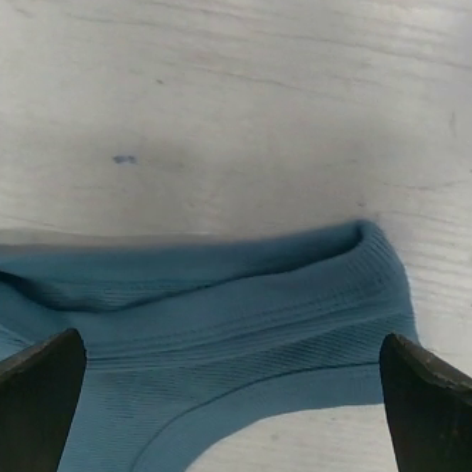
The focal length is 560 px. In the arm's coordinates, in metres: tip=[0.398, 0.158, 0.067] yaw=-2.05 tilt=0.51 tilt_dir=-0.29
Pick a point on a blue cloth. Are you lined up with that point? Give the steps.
Blue cloth: at (211, 340)
Going straight down, the gripper lands at: (250, 280)
Gap right in the picture ≈ -0.014 m
Gap up in the picture ≈ -0.025 m
Picture right, in the arm's axes = (cos(yaw), sin(yaw)) = (cos(-2.05), sin(-2.05)) = (-0.461, -0.887)
Picture up, in the arm's axes = (-sin(yaw), cos(yaw)) = (0.887, -0.461)
Move = gap right · picture right + gap up · picture up = -0.014 · (-0.461, -0.887) + (-0.025) · (0.887, -0.461) = (-0.016, 0.024) m
Goal = tip + move = (0.398, 0.158) + (-0.016, 0.024) = (0.382, 0.182) m
Length of the move = √((-0.016)² + 0.024²) = 0.029 m
Lined up (within 0.02 m)? 0.029 ≥ 0.02, so no
